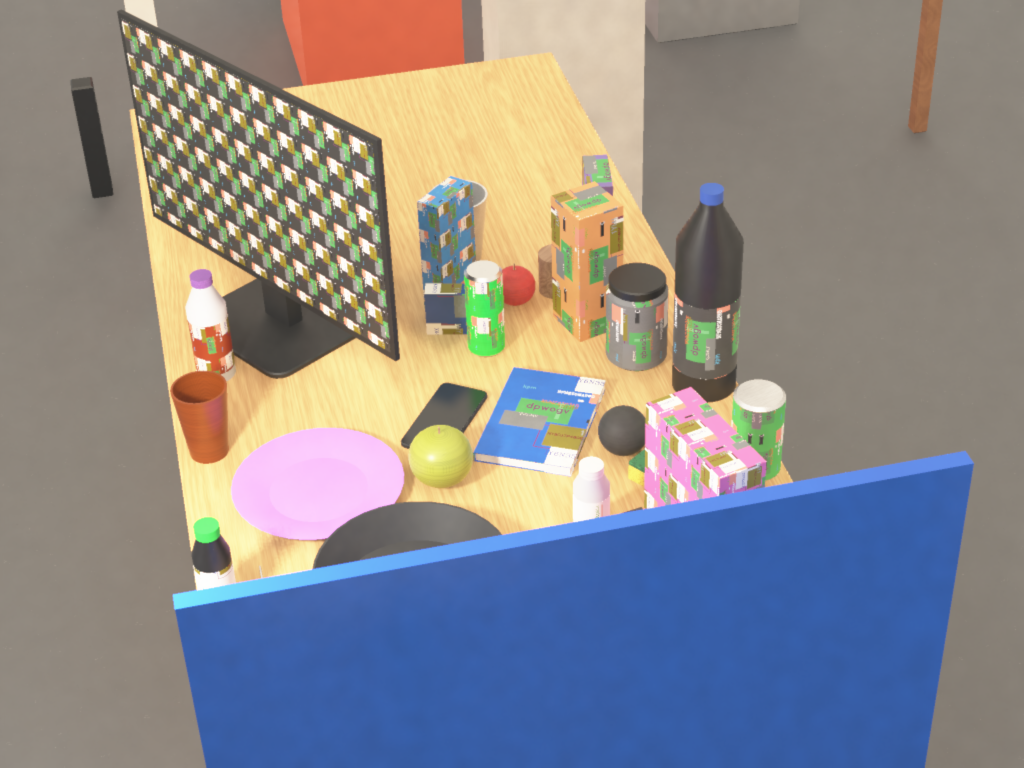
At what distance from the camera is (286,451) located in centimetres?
237.8

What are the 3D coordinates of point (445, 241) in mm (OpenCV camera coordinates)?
(-95, -203, 2567)

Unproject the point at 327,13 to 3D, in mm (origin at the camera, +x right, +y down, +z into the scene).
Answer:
(-438, -879, 4282)

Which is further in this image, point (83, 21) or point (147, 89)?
point (83, 21)

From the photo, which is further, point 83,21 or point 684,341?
point 83,21

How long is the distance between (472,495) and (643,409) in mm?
285

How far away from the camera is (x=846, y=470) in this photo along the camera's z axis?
3265mm

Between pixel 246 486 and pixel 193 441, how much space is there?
100 mm

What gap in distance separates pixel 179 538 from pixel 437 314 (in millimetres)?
850

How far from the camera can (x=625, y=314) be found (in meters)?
2.453

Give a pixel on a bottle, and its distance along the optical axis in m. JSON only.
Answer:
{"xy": [211, 555], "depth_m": 2.084}

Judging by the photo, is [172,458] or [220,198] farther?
[172,458]

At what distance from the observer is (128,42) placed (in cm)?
254.5

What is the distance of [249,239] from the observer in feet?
8.375

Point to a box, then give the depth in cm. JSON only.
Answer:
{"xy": [446, 231], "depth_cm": 256.1}

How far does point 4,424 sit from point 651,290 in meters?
1.550

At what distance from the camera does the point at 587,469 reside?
2183mm

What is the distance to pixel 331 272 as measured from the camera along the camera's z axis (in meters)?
2.433

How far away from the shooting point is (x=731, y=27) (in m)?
4.654
